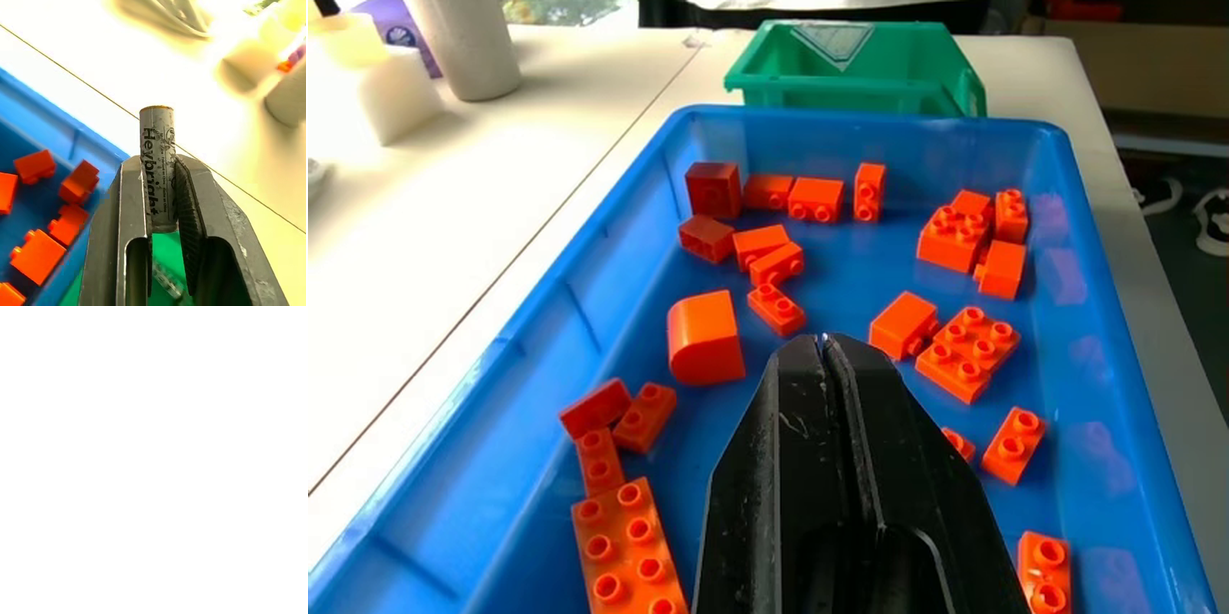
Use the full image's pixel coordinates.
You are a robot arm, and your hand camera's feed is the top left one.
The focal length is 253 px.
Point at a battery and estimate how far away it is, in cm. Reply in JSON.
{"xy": [158, 172], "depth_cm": 8.7}
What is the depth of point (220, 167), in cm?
31.8
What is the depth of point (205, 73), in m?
0.40
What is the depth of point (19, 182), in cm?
21.7
